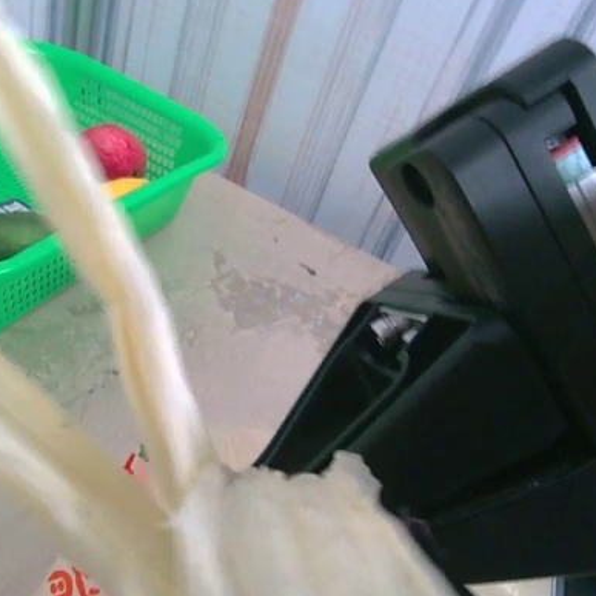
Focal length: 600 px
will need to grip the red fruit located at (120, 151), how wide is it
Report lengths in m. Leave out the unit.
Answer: 0.047
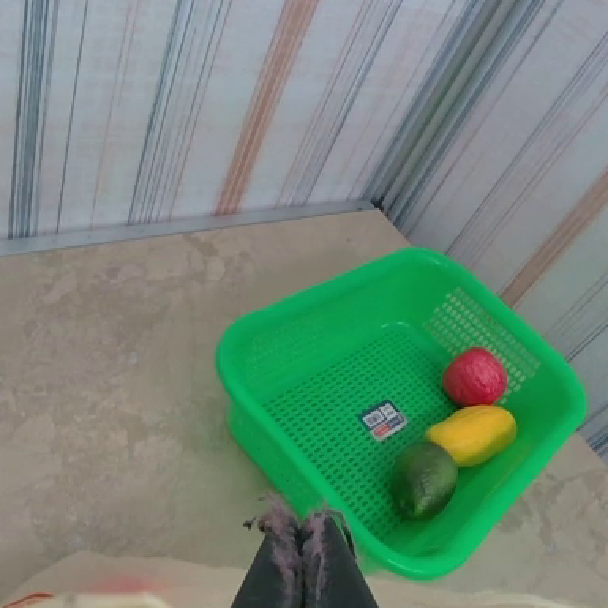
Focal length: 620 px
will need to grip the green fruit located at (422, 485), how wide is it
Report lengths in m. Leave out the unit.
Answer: 0.059
